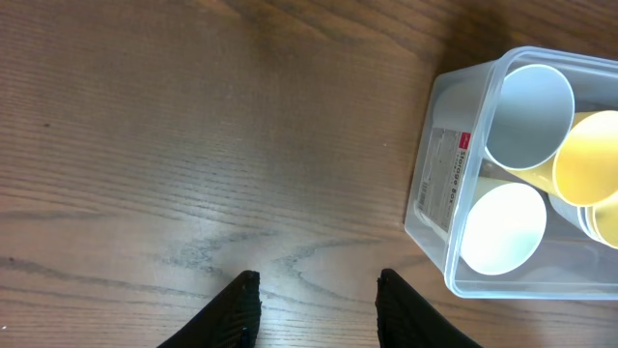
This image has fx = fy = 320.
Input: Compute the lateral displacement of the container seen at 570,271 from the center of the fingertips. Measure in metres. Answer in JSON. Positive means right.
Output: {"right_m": 0.324}
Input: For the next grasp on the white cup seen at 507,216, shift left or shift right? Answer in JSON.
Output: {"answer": "right"}
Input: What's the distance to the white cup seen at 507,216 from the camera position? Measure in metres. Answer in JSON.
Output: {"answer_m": 0.242}
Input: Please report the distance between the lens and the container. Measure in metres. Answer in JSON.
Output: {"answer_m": 0.389}
